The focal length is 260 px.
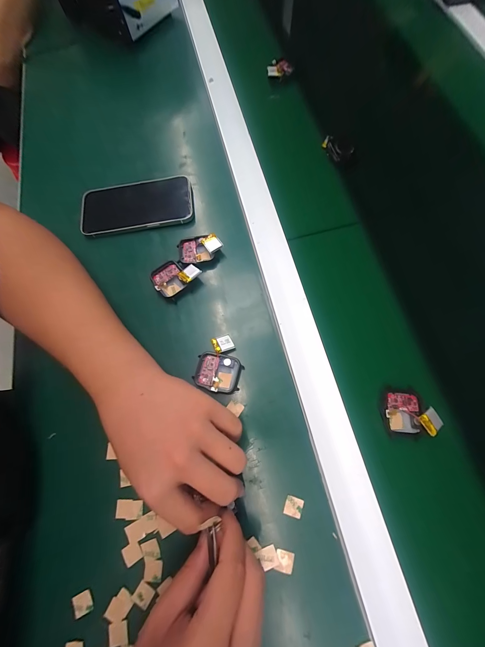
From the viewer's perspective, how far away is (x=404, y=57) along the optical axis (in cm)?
85.6

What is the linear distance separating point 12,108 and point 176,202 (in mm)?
769

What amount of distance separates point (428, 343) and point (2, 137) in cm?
137.0

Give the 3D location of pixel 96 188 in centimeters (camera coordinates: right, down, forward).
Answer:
(-19.9, -18.4, 35.6)

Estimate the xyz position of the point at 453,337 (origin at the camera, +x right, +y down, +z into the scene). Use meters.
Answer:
(0.504, 0.033, 0.623)

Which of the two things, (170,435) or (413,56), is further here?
(413,56)

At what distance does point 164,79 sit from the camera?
0.536m

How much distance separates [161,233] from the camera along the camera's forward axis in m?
0.344

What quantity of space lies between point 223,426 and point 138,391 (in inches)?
2.90

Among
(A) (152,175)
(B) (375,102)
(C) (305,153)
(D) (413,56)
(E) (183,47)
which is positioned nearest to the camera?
(A) (152,175)

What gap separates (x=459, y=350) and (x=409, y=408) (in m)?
0.510

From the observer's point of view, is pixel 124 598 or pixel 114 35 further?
pixel 114 35

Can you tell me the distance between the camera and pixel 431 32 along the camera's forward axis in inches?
30.88

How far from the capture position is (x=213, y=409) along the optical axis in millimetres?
212

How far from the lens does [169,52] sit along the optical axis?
468 mm

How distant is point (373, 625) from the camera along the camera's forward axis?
0.350 metres

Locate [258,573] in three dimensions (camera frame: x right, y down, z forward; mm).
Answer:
(12, 178, 186)

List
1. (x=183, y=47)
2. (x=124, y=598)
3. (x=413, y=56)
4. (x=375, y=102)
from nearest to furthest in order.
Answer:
(x=124, y=598), (x=183, y=47), (x=413, y=56), (x=375, y=102)

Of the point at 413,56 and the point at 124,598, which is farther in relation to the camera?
the point at 413,56

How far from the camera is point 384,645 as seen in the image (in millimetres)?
334

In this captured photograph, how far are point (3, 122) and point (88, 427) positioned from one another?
3.252 ft

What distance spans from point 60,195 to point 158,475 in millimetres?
383

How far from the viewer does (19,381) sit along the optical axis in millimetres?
262
